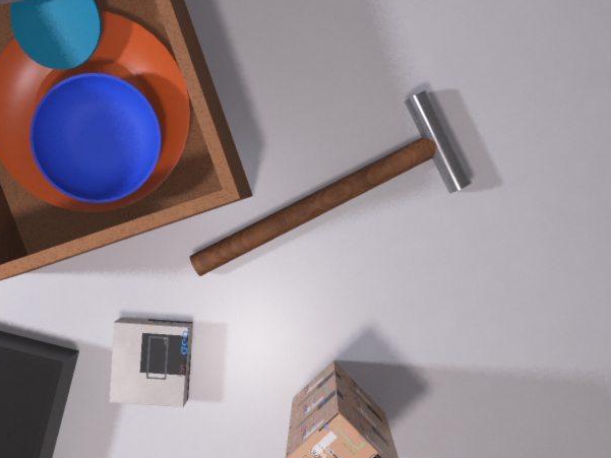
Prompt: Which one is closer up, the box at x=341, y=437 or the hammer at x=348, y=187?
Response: That's the box.

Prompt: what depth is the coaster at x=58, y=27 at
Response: About 68.1 centimetres.

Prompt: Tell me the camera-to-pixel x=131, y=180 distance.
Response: 69.8 centimetres or so.

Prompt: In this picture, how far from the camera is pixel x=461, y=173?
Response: The camera is 68.7 centimetres from pixel x=461, y=173.

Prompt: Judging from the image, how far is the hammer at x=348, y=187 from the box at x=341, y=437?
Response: Around 25.7 centimetres, point to point.

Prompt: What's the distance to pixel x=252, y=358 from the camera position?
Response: Roughly 73.1 centimetres.

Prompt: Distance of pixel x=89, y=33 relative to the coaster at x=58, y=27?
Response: That's roughly 3.3 centimetres.

